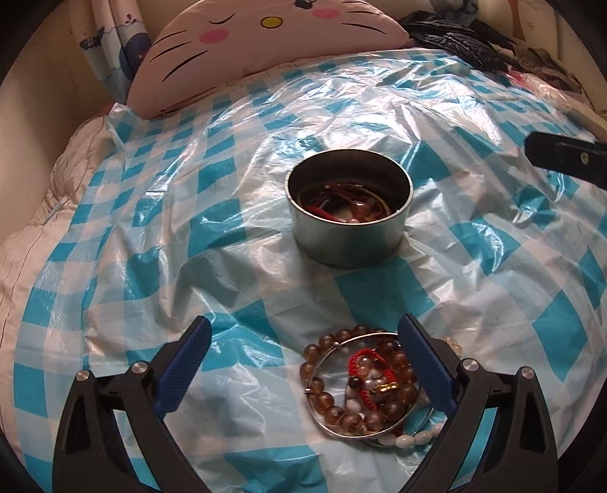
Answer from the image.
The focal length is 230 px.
Q: Tell me the distance from the camera to the spot at pixel (310, 105). Answer in cm.
A: 37.4
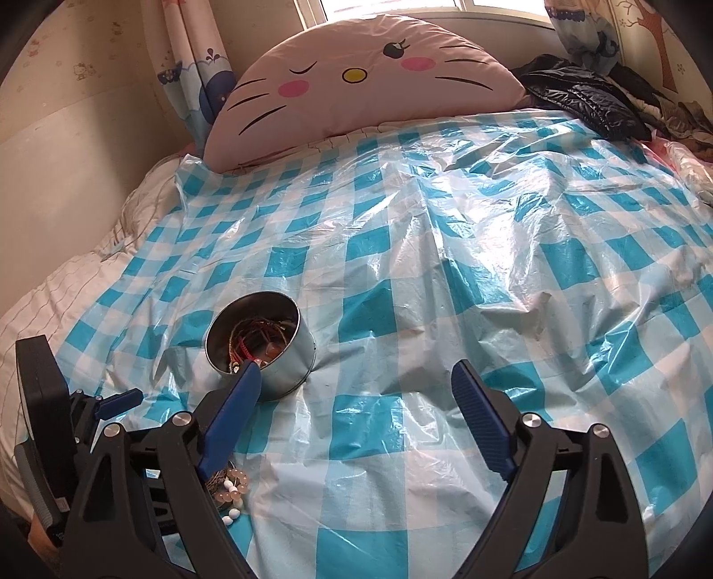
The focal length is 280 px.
Q: Tell me the distance from the camera to the spot at pixel (329, 98). Answer in cm.
A: 68.3
